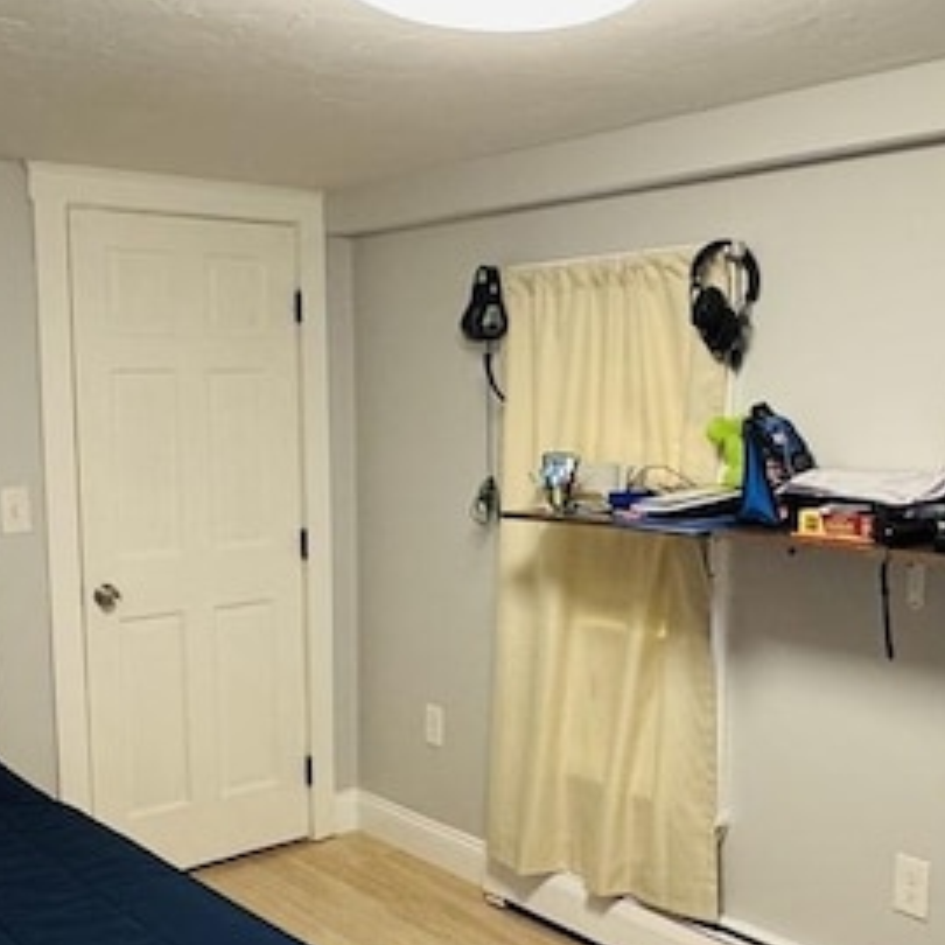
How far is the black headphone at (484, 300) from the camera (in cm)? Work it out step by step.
Edges: (484, 263), (484, 345)
Real span across the line of sight ≈ 23.5 cm
Span in pixels = 345 - 263 = 82 px
Focal length ≈ 1220 px
Distance from the camera = focal length · real span / span in pixels = 1220 · 23.5 / 82 = 349.6 cm
